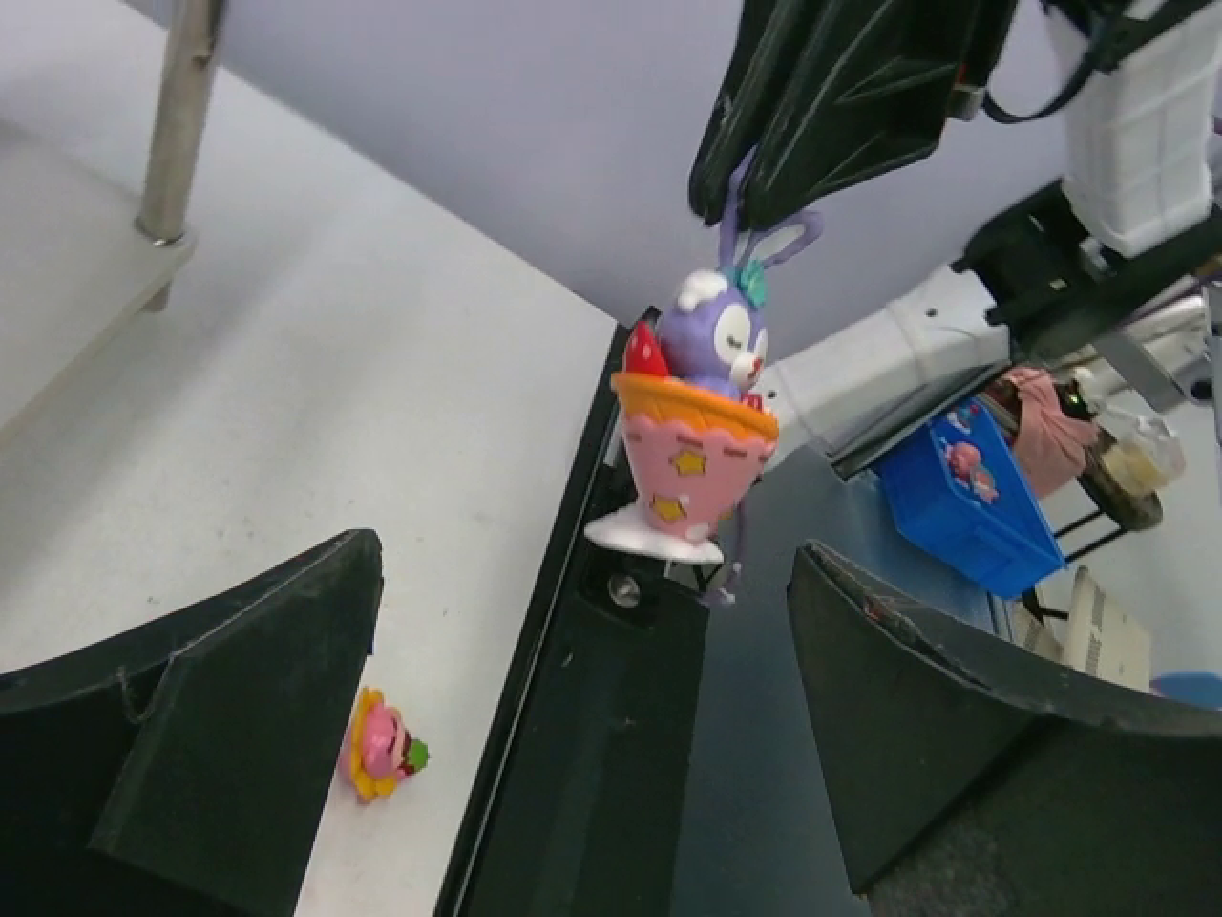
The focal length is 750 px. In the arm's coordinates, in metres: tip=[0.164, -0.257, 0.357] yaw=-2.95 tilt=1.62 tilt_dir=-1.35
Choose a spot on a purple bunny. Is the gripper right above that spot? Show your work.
Purple bunny: at (711, 335)
Going straight down, the gripper lands at: (241, 894)
Offset right in the picture: about 0.024 m
Offset up in the picture: about 0.068 m
Picture right, in the arm's axes = (cos(yaw), sin(yaw)) = (cos(-2.95), sin(-2.95)) = (-0.982, -0.190)
Picture up, in the arm's axes = (-sin(yaw), cos(yaw)) = (0.190, -0.982)
Move = offset right * picture right + offset up * picture up = 0.024 * (-0.982, -0.190) + 0.068 * (0.190, -0.982) = (-0.011, -0.071) m
New position = tip + move = (0.164, -0.257) + (-0.011, -0.071) = (0.153, -0.328) m
Distance to move = sqrt((-0.011)^2 + (-0.071)^2) = 0.072 m
Lined up (within 0.02 m)? 0.072 >= 0.02, so no
